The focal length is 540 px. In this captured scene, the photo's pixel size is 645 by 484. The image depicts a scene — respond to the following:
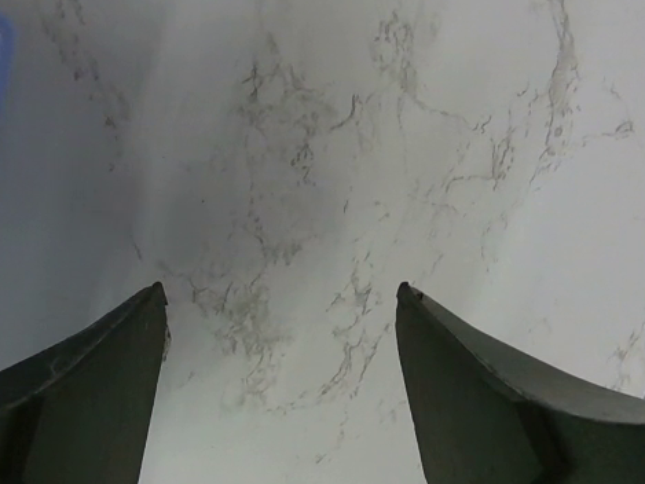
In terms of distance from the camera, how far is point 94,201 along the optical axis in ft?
0.475

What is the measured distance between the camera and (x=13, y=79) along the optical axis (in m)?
0.128

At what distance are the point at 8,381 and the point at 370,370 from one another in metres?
0.147

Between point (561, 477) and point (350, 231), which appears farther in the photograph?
point (350, 231)

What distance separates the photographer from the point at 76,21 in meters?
0.131

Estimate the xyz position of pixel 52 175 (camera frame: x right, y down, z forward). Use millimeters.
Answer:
(-72, -18, 138)

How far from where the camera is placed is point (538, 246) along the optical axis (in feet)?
0.783

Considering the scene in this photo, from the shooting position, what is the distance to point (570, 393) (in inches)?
3.14

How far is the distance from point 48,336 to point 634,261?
267 mm

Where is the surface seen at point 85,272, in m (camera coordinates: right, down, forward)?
(-0.067, 0.009, 0.149)

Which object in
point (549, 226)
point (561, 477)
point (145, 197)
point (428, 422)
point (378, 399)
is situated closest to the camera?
point (561, 477)

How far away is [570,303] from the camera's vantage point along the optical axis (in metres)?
0.260

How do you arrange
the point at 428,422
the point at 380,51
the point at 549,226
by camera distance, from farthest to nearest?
1. the point at 549,226
2. the point at 380,51
3. the point at 428,422

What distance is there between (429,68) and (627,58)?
0.107m

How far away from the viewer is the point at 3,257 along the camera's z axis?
0.450 ft

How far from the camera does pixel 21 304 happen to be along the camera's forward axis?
0.466 feet

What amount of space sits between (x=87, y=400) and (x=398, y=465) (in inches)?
6.82

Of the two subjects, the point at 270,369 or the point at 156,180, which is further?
the point at 270,369

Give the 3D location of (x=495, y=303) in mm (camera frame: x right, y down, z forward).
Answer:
(73, 26, 234)

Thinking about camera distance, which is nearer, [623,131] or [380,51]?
[380,51]

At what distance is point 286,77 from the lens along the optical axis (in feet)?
0.535

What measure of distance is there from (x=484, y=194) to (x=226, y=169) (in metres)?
0.107
